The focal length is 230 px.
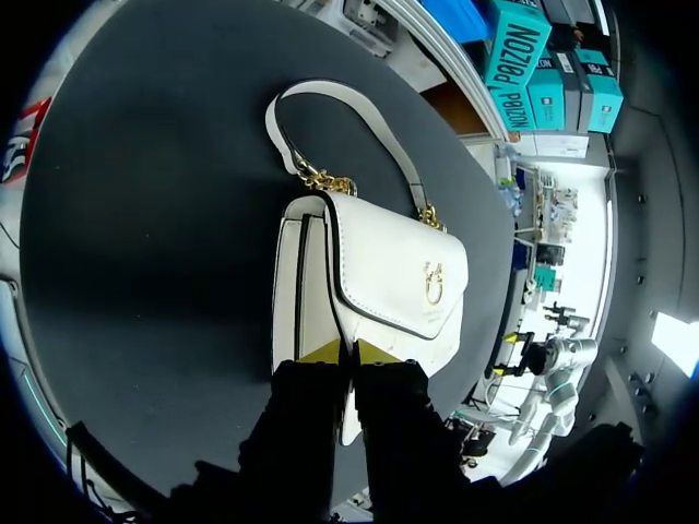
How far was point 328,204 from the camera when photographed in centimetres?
10.5

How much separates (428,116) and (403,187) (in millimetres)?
126

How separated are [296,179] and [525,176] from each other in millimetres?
5382

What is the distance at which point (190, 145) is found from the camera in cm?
9.6

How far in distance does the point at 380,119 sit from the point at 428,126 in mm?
112

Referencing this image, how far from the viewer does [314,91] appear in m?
0.138

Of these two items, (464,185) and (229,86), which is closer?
(229,86)

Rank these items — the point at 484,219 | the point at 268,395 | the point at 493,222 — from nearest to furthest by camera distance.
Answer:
the point at 268,395 < the point at 484,219 < the point at 493,222

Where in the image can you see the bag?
(377, 274)

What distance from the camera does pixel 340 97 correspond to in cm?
15.3

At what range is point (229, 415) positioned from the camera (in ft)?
0.418

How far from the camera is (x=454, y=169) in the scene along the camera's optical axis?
1.017ft

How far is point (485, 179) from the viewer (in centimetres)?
43.1

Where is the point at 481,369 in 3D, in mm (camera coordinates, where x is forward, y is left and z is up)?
(727, -519, -432)

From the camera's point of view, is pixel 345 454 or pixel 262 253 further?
pixel 345 454

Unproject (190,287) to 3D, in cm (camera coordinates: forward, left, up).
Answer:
(10.9, 9.0, -1.6)

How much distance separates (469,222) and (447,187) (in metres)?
0.108

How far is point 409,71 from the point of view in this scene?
83.0 centimetres
